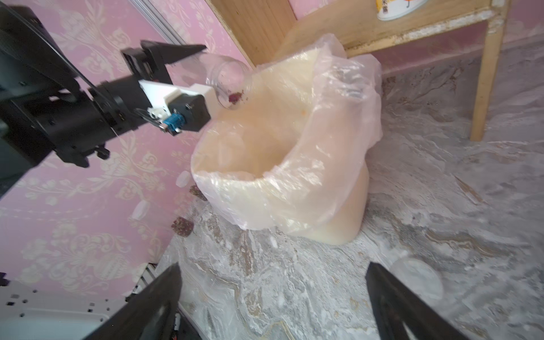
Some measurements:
Teleop check — nudging the hand 5 cm forward, would it still be short of the translucent round lid seen at [416, 280]?
Yes

Right or left: which way to slide the gripper toward the translucent round lid seen at [416, 280]?
Right

in my own camera frame should I move up or down so I'm pointing straight at the translucent round lid seen at [416, 280]
Down

